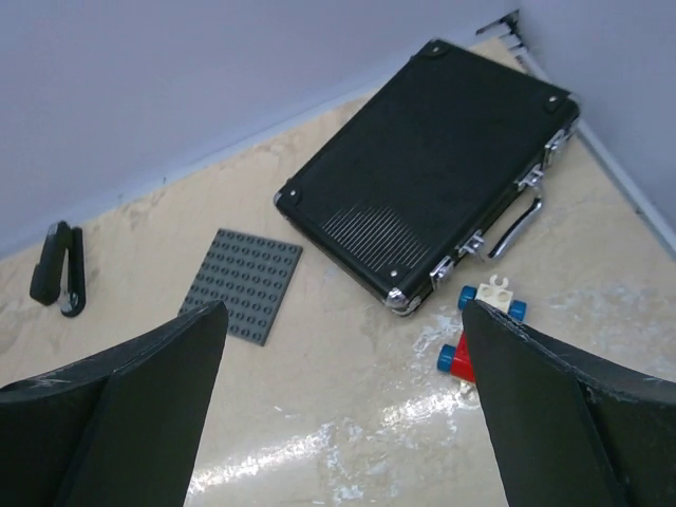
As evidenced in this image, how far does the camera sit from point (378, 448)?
15.70 inches

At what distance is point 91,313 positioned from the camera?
56.9 cm

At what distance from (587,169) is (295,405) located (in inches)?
16.13

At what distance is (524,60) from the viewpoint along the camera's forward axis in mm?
561

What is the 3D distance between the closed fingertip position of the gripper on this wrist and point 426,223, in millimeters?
283

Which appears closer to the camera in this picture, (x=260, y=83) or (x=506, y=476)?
(x=506, y=476)

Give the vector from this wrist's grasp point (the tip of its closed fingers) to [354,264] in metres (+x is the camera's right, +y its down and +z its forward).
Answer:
(0.009, -0.013, 0.270)

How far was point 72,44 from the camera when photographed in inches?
18.34

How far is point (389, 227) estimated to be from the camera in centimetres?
42.4

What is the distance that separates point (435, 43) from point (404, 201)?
8.91 inches

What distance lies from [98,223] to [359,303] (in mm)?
449

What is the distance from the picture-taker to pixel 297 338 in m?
0.47

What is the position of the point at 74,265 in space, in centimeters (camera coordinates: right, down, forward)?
(-39.7, 0.8, 60.0)

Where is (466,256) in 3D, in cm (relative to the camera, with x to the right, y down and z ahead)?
(13.0, -0.4, 45.1)

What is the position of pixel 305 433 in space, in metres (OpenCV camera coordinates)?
(-0.042, 0.177, 0.423)

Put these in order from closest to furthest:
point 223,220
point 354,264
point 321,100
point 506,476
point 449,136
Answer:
point 506,476 < point 354,264 < point 449,136 < point 223,220 < point 321,100

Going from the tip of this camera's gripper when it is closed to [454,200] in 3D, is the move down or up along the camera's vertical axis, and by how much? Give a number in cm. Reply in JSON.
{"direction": "up", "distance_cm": 7.8}

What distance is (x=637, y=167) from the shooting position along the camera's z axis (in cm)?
44.5

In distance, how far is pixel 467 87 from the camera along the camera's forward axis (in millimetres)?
470

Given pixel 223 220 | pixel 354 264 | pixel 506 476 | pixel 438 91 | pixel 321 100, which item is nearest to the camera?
pixel 506 476

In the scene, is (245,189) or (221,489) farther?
(245,189)

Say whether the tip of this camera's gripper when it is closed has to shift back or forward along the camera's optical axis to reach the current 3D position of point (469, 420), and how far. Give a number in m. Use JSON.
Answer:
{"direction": "forward", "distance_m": 0.237}

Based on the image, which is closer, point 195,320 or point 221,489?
point 195,320

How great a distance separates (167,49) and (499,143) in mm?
405

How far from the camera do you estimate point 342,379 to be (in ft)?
1.43

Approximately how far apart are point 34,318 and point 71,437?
2.193ft

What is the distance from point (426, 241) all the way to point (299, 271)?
0.555 feet
